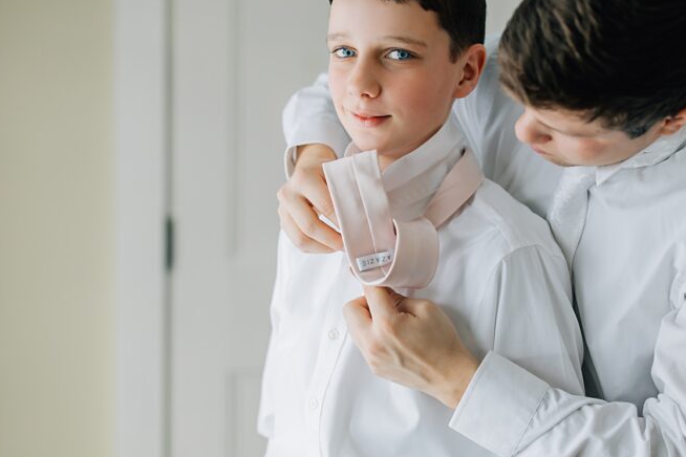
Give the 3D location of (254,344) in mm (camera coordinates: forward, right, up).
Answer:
(2366, -222, -291)

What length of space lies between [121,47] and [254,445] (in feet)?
3.40

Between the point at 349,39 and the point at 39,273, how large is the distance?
149 cm

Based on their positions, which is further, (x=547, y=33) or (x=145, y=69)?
(x=145, y=69)

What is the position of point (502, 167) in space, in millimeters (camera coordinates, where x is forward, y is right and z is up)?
(1226, 212, 81)

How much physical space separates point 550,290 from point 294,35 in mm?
1403

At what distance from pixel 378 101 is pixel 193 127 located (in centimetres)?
132

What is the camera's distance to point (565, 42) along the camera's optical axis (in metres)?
0.84

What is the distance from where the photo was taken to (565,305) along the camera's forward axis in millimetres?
1048

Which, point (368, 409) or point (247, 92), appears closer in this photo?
point (368, 409)

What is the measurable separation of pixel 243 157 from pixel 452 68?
51.4 inches

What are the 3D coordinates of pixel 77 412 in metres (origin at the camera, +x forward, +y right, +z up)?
(2.34, -0.65, -0.45)

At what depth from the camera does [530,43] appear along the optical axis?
86cm

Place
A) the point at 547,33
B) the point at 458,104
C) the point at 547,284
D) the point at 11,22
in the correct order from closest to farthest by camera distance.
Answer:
the point at 547,33 < the point at 547,284 < the point at 458,104 < the point at 11,22

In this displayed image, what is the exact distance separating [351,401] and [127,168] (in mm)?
1330

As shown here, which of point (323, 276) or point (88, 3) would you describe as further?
point (88, 3)

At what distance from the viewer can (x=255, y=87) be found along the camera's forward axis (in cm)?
231

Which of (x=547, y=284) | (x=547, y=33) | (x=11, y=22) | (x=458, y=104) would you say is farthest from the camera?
(x=11, y=22)

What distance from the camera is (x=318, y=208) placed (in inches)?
40.7

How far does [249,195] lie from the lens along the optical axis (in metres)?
2.33

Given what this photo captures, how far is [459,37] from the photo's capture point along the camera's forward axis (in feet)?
3.49

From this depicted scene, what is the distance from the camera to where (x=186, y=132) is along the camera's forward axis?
2290 mm

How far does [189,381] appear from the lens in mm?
2357
